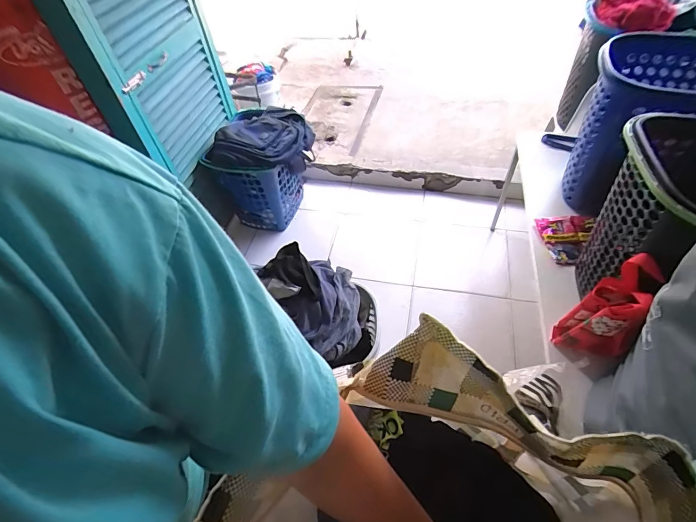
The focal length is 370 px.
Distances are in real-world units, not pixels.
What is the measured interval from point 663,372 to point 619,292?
0.783ft

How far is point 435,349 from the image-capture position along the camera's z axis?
410mm

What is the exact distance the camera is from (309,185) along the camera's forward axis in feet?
6.436

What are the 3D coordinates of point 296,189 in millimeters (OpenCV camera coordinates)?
(-238, -332, 1720)

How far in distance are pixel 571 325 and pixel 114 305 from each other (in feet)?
2.825

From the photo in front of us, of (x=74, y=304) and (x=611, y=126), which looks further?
(x=611, y=126)

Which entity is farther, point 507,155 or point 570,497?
point 507,155

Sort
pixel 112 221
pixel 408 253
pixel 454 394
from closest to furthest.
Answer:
pixel 112 221 < pixel 454 394 < pixel 408 253

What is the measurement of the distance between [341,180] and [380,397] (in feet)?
5.494

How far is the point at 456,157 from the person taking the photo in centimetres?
208.0

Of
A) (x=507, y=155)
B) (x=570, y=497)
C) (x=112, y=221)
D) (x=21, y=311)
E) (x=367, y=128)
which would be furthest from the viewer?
(x=367, y=128)

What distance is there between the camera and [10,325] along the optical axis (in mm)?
133

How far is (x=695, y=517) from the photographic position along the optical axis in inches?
11.81

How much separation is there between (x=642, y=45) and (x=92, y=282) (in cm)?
132.0

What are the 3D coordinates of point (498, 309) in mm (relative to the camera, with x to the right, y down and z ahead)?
(601, 193, 1485)

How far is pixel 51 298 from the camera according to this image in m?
0.141

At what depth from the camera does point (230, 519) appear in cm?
34.4

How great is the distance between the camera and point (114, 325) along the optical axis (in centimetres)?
15.9

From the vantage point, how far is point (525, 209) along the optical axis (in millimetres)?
1763

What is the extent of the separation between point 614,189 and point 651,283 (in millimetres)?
204

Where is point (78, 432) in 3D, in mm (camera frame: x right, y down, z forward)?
(-109, 69, 150)

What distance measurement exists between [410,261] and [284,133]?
82.4 cm

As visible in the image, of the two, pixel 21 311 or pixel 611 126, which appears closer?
pixel 21 311
